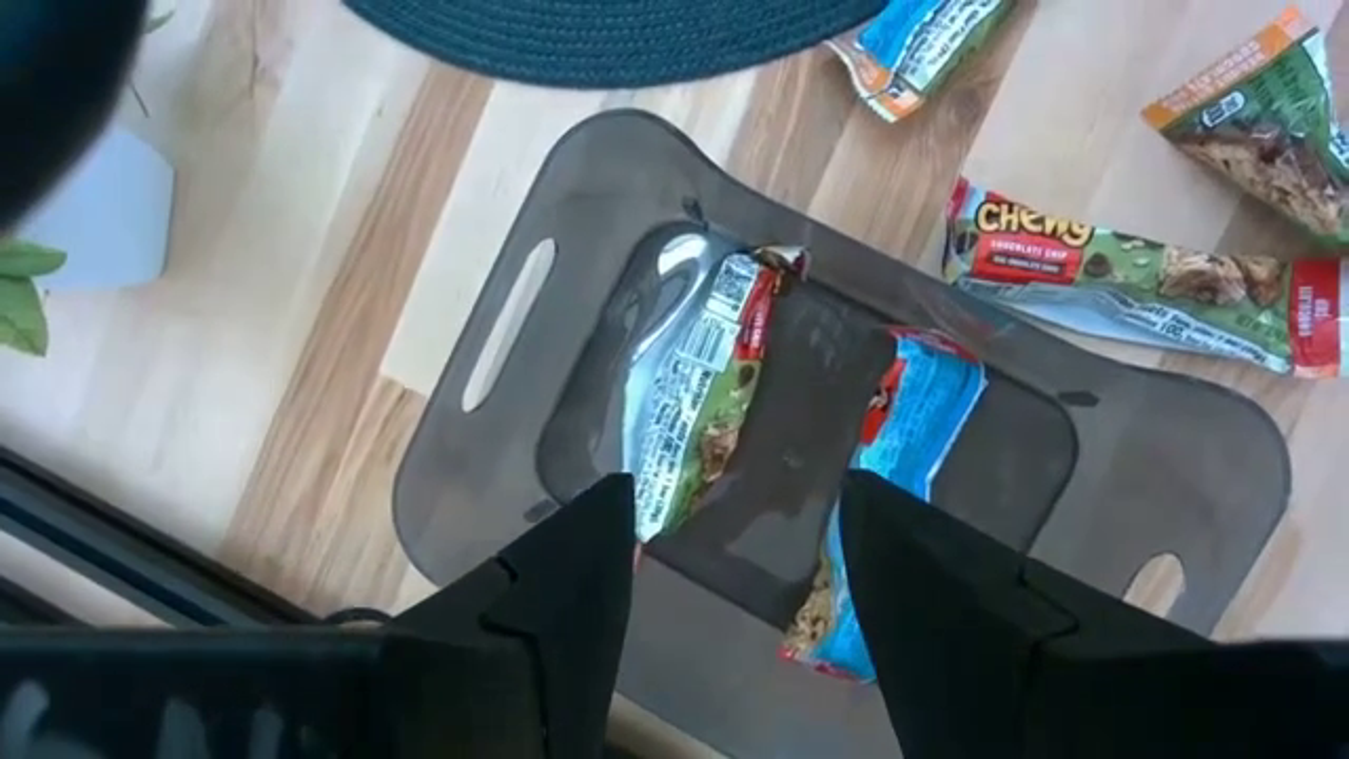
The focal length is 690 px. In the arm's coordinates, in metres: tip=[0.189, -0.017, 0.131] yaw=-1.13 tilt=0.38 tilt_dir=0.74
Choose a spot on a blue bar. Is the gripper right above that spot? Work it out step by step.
Blue bar: pixel (917, 412)
Spot straight below the gripper: (753, 442)
Error right in the picture ≈ 0.052 m
Error up in the picture ≈ 0.012 m
Picture right, in the arm's axes = (cos(yaw), sin(yaw)) = (cos(-1.13), sin(-1.13)) = (0.427, -0.904)
Picture up, in the arm's axes = (-sin(yaw), cos(yaw)) = (0.904, 0.427)
Move = error right × picture right + error up × picture up = 0.052 × (0.427, -0.904) + 0.012 × (0.904, 0.427) = (0.033, -0.042) m
New position = tip + move = (0.189, -0.017) + (0.033, -0.042) = (0.222, -0.059) m
Distance to move = √(0.033² + (-0.042)²) = 0.053 m
Lined up (within 0.02 m)? 0.053 ≥ 0.02, so no
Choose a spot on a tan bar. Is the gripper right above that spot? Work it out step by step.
Tan bar: pixel (707, 391)
Spot straight below the gripper: (753, 442)
Error right in the picture ≈ -0.014 m
Error up in the picture ≈ 0.019 m
Picture right, in the arm's axes = (cos(yaw), sin(yaw)) = (cos(-1.13), sin(-1.13)) = (0.427, -0.904)
Picture up, in the arm's axes = (-sin(yaw), cos(yaw)) = (0.904, 0.427)
Move = error right × picture right + error up × picture up = -0.014 × (0.427, -0.904) + 0.019 × (0.904, 0.427) = (0.011, 0.021) m
New position = tip + move = (0.189, -0.017) + (0.011, 0.021) = (0.200, 0.004) m
Distance to move = √(0.011² + 0.021²) = 0.024 m
Lined up (within 0.02 m)? 0.024 ≥ 0.02, so no
